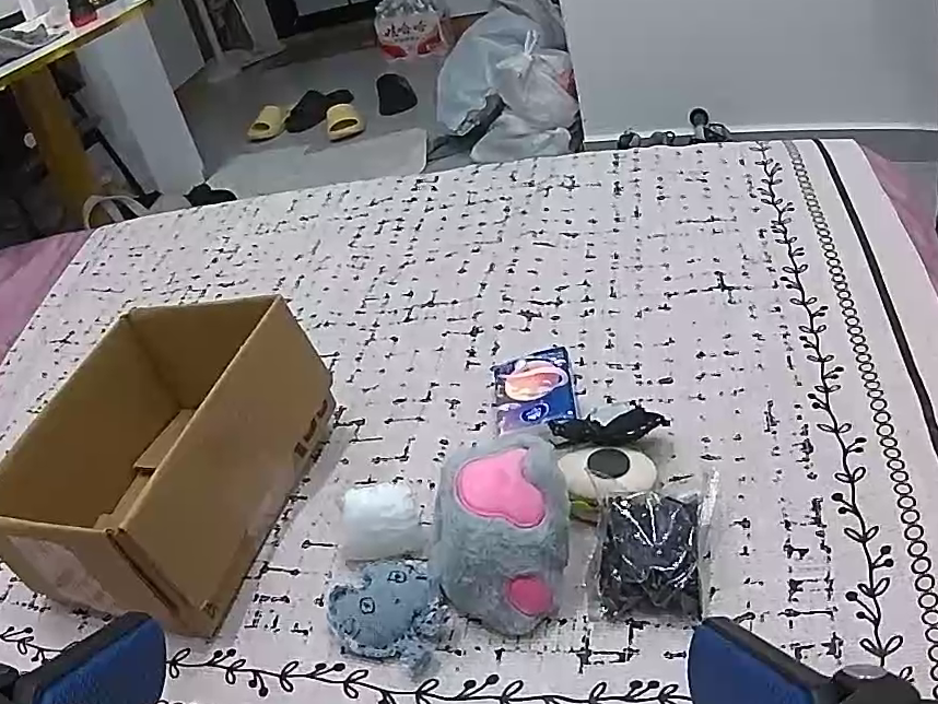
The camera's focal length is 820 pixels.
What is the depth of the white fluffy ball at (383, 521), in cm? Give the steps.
Real size ~ 4.5 cm
Edge pixels: (380, 482), (387, 559)
Size in pixels = sqrt((387 - 380)**2 + (559 - 482)**2) = 77 px
Distance from the camera = focal length * real size / size in pixels = 820 * 4.5 / 77 = 47.9 cm
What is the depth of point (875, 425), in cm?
44.9
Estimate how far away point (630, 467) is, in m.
0.46
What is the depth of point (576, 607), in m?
0.42
